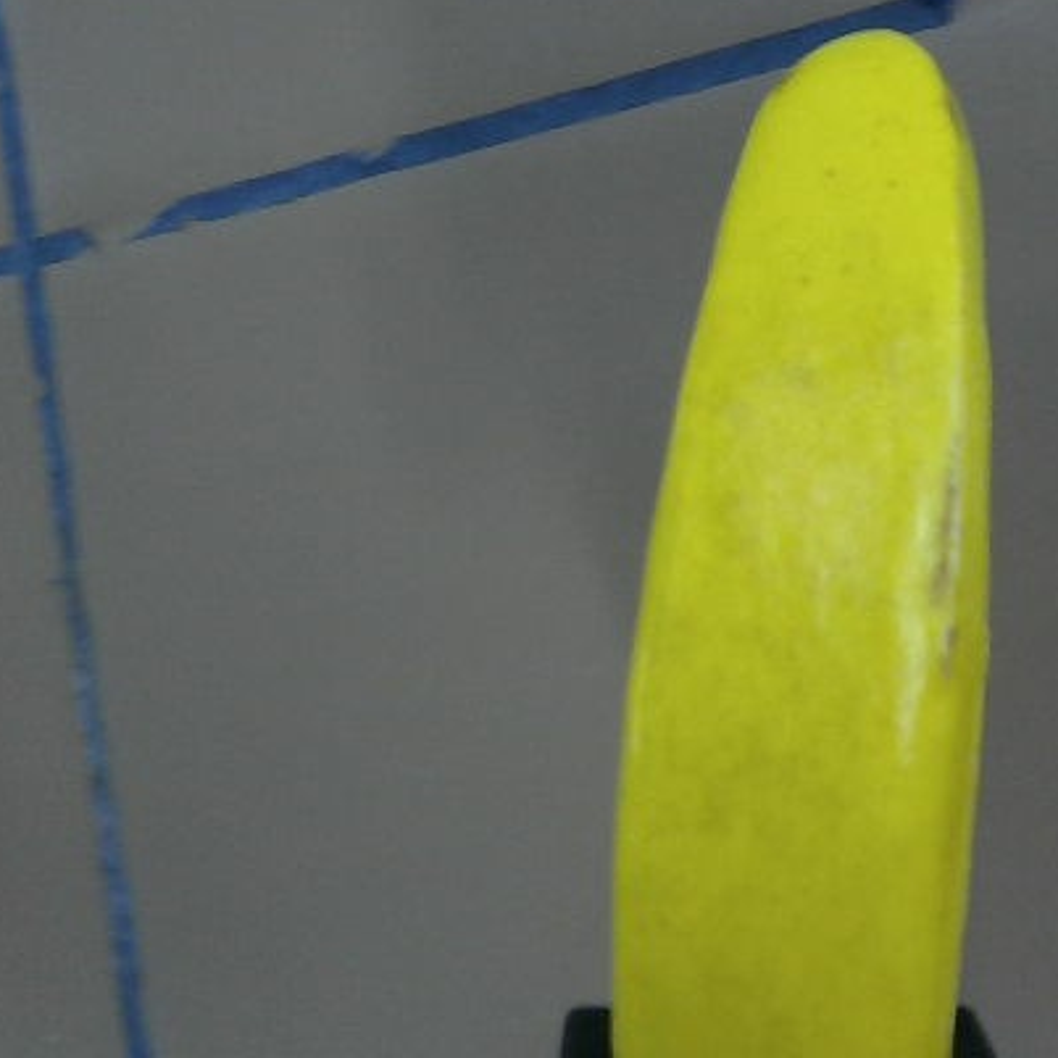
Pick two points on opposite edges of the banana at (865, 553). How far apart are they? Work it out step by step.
Real size ≈ 3.8 cm
Edge pixels: (654, 536), (984, 564)
Apparent size = √((984 - 654)² + (564 - 536)²) = 331 px
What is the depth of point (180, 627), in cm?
38.9
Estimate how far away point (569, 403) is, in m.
0.354
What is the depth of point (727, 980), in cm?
12.4
